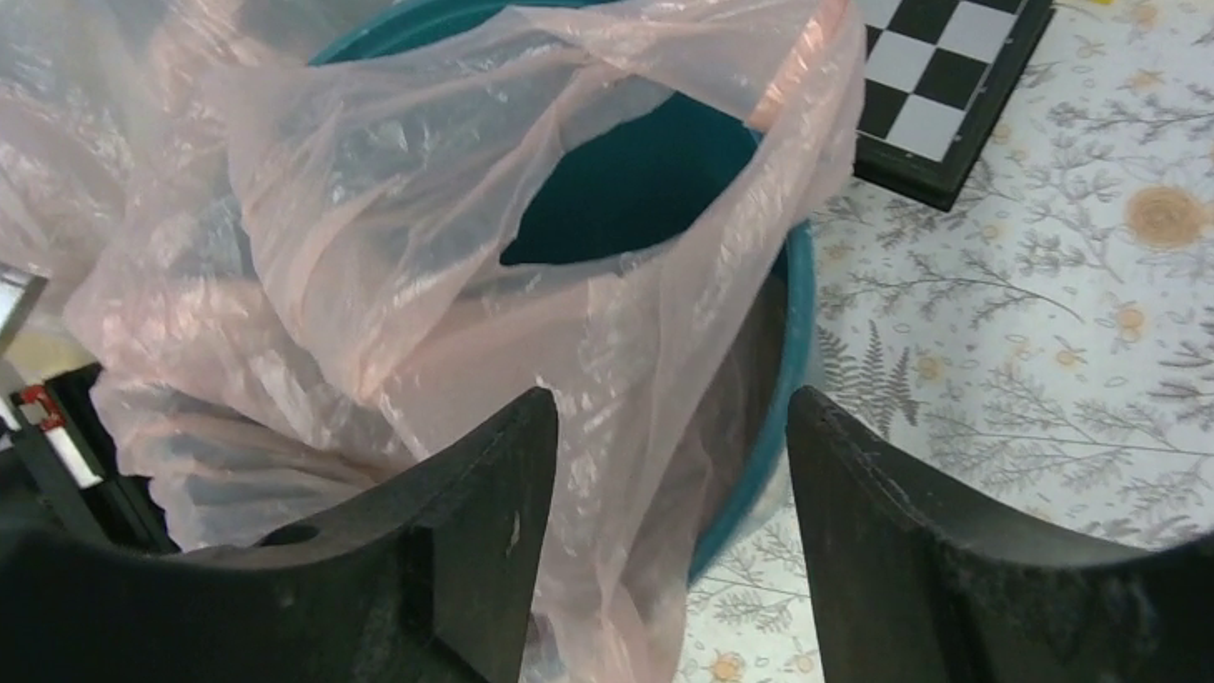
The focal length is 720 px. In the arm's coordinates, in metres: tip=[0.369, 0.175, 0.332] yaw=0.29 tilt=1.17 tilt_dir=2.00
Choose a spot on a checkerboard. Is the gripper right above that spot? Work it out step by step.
Checkerboard: at (955, 4)
Going straight down, the gripper lands at: (751, 435)
Gap right in the image ~ 0.097 m
Gap up in the image ~ 0.290 m
Image right, in the arm's axes = (cos(yaw), sin(yaw)) = (cos(0.29), sin(0.29)) = (0.958, 0.286)
Image up, in the arm's axes = (-sin(yaw), cos(yaw)) = (-0.286, 0.958)
Move = gap right * image right + gap up * image up = 0.097 * (0.958, 0.286) + 0.290 * (-0.286, 0.958) = (0.010, 0.306) m
Target = tip + move = (0.369, 0.175) + (0.010, 0.306) = (0.379, 0.481) m
Length of the move = sqrt(0.010**2 + 0.306**2) = 0.306 m
Lined up (within 0.02 m)? 0.306 >= 0.02, so no
